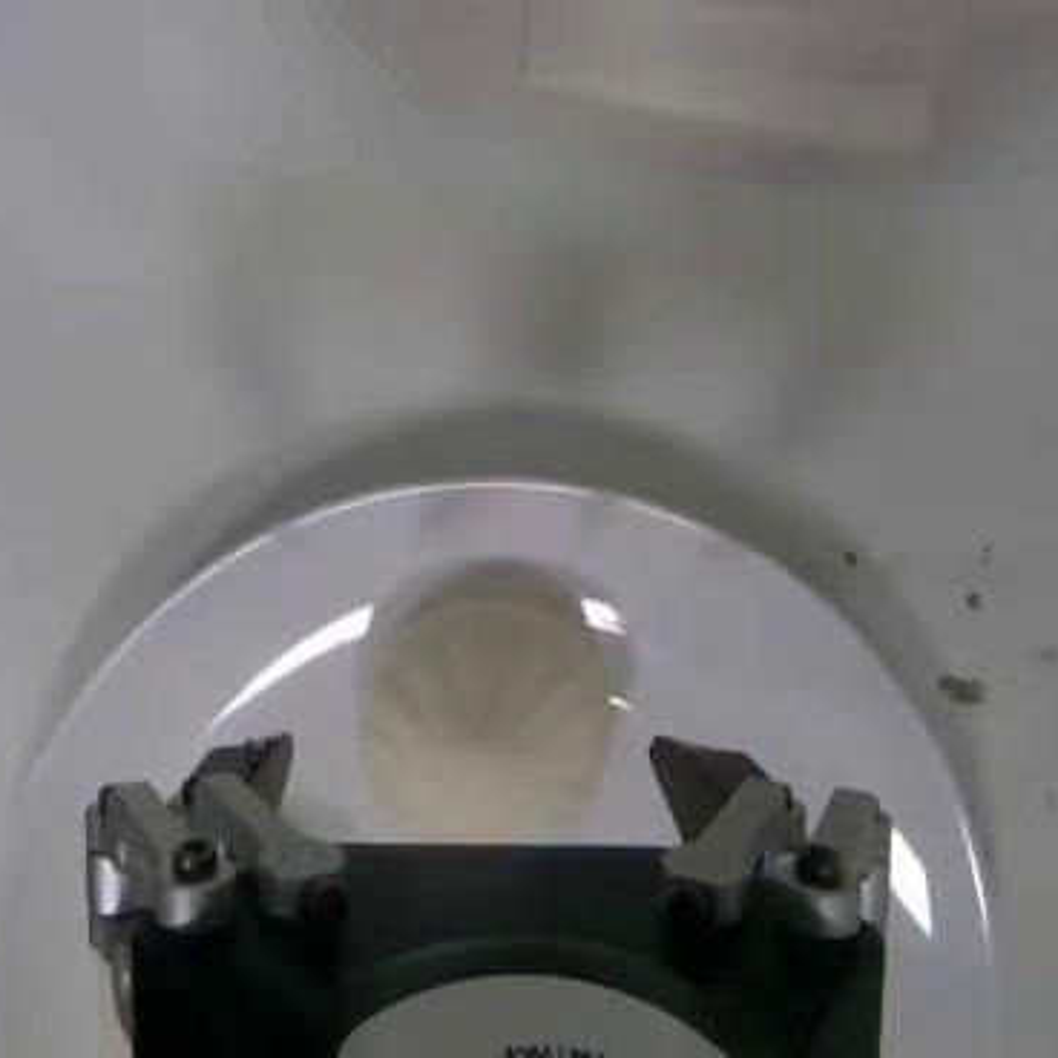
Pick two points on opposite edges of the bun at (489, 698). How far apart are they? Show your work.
True size ≈ 8.8 cm
Endpoints: (357, 698), (625, 698)
Size in pixels = 625 - 357 = 268 px
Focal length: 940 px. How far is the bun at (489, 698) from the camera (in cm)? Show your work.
Distance from the camera = focal length · true size / size in pixels = 940 · 8.8 / 268 = 30.9 cm
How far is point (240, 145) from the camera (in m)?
0.32
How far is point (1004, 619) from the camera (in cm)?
31.6
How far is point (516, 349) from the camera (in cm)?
31.5
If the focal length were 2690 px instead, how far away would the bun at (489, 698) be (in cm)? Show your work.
Distance from the camera = focal length · true size / size in pixels = 2690 · 8.8 / 268 = 88.3 cm
